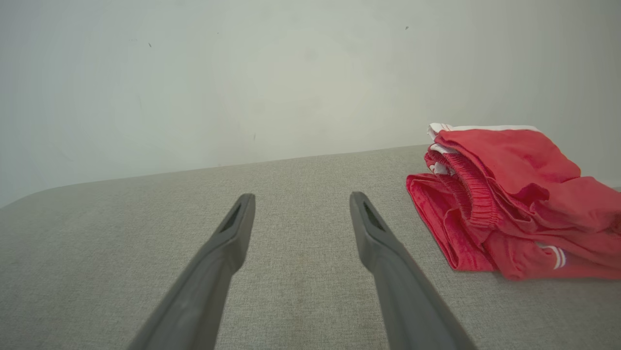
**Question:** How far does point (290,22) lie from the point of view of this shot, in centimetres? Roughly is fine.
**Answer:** 51

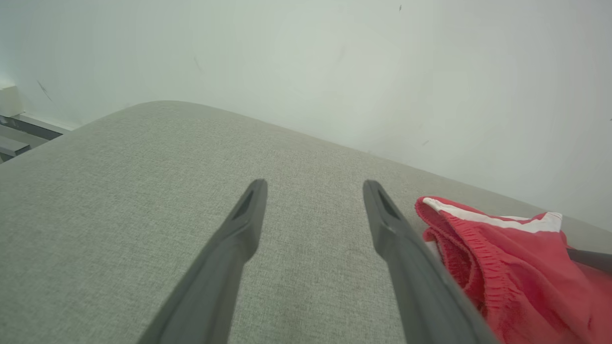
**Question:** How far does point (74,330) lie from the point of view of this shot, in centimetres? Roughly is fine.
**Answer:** 13

